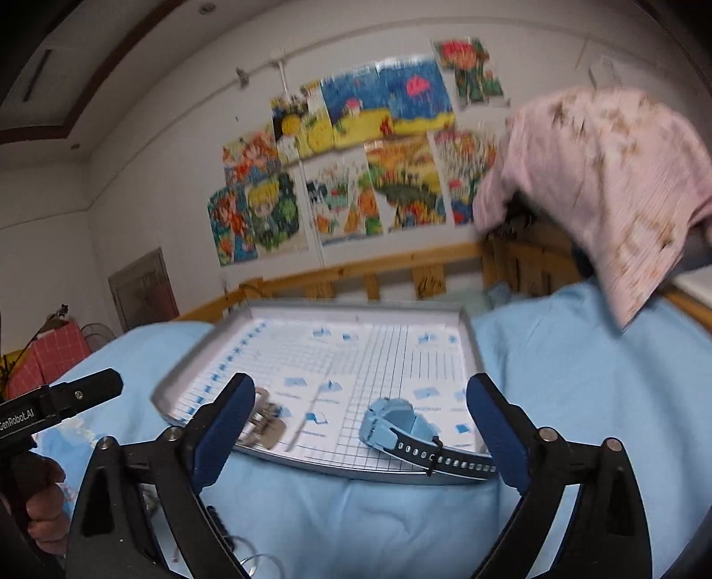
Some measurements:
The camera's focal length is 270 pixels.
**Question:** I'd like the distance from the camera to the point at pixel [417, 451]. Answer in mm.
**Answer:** 156 millimeters

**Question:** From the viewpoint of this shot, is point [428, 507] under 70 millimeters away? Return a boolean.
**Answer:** False

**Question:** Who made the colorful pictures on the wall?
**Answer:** Can't tell from the photo.

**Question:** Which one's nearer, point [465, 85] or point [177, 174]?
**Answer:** Point [465, 85]

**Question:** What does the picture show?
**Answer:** A gripper's two jaws reach toward a shallow tray with a light blue watch-like item on a blue-covered bed, with colorful pictures on the wall behind.

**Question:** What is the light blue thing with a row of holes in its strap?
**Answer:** It looks like a wristwatch.

